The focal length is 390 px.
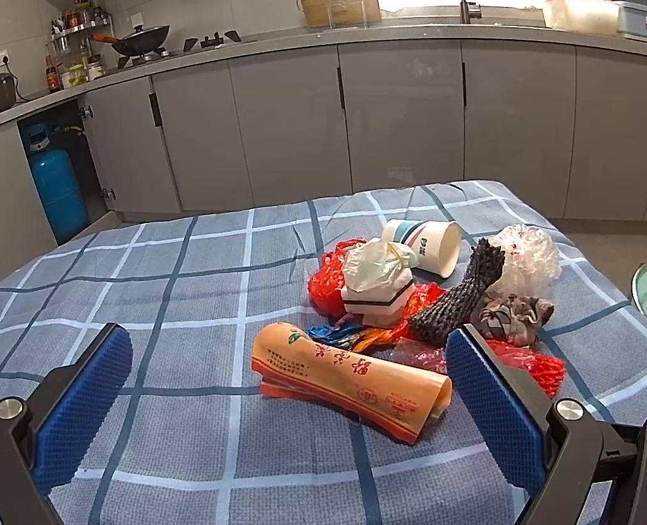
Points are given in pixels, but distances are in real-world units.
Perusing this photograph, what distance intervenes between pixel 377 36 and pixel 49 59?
6.405ft

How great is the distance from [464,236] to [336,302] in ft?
0.78

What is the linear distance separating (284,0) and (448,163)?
3.752ft

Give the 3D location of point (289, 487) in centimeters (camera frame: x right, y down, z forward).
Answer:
(-2.1, 16.8, 25.5)

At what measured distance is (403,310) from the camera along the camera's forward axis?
386 millimetres

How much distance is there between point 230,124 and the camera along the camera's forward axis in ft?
4.75

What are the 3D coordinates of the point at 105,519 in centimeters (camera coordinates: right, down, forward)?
(-15.9, 20.7, 21.9)

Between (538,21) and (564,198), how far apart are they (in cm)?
86.3

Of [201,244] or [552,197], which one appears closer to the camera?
[201,244]

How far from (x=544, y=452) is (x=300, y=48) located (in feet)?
4.58

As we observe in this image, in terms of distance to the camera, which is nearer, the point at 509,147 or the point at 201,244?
the point at 201,244

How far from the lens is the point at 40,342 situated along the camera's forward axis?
1.309 feet

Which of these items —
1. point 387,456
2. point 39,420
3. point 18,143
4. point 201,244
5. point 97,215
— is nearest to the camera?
point 39,420

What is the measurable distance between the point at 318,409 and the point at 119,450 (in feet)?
0.59

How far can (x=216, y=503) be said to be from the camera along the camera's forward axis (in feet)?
0.80

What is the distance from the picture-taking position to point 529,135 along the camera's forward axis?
119.0 centimetres

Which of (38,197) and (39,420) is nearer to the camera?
(39,420)

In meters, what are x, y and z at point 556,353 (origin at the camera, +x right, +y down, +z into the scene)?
(0.233, 0.096, 0.334)

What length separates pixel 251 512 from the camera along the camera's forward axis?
23.6 centimetres

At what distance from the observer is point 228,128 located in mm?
1458

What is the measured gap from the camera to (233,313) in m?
0.45

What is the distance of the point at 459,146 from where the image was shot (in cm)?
128.5

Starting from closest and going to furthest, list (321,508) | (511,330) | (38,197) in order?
1. (321,508)
2. (511,330)
3. (38,197)
